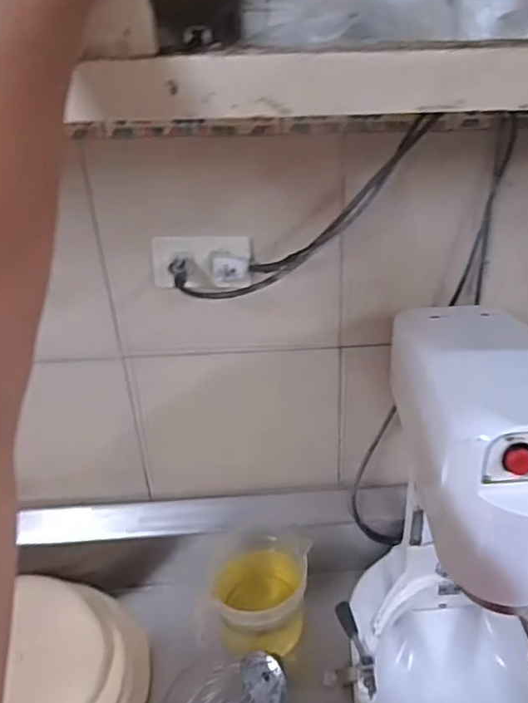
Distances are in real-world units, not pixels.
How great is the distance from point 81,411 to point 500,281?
0.595m

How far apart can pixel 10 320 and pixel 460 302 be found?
62.4 centimetres

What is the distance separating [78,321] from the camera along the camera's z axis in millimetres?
770

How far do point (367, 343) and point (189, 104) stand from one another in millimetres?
471

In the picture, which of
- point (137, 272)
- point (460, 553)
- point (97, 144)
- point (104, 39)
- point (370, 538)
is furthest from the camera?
point (370, 538)

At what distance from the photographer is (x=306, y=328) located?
81.2 cm

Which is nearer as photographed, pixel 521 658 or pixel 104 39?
pixel 104 39

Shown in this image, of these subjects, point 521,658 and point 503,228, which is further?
point 521,658

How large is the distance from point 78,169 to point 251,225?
20.5cm

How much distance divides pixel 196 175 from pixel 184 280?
0.409 feet

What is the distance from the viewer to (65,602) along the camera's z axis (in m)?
0.848

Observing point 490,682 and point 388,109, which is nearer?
point 388,109

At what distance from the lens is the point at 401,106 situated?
42.4 centimetres

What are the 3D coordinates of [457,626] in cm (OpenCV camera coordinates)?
(28.1, 39.3, 86.6)

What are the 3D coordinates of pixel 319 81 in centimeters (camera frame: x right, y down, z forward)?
(4.1, -19.7, 41.6)

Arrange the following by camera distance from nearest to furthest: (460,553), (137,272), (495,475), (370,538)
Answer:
(495,475) → (460,553) → (137,272) → (370,538)

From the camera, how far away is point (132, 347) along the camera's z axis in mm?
828

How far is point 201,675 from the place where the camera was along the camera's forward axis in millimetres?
832

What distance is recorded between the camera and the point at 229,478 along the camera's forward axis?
97.4cm

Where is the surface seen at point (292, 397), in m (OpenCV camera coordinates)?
(0.045, 0.066, 0.896)

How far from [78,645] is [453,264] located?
2.264ft

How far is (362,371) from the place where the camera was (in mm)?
845

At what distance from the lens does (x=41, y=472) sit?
34.20 inches
